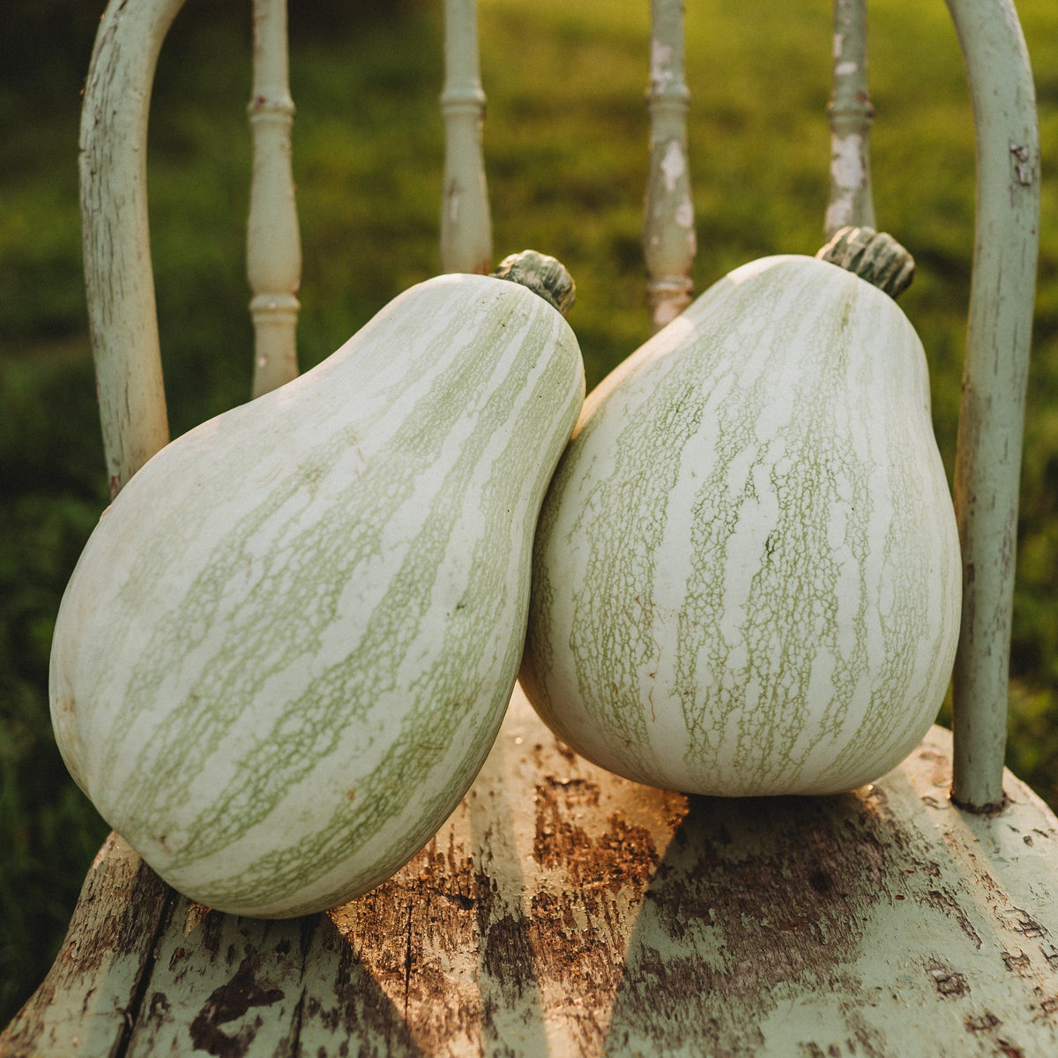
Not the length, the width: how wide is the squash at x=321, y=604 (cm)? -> About 16 cm.
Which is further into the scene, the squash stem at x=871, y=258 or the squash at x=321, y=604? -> The squash stem.
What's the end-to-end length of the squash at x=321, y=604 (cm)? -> About 27 cm.
